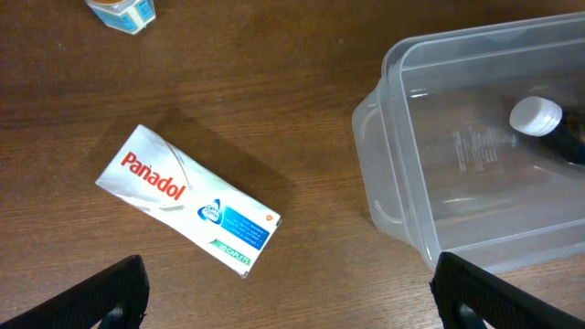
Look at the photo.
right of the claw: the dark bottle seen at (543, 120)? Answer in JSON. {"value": true}
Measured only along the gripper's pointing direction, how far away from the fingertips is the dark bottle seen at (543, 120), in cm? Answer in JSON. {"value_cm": 16.2}
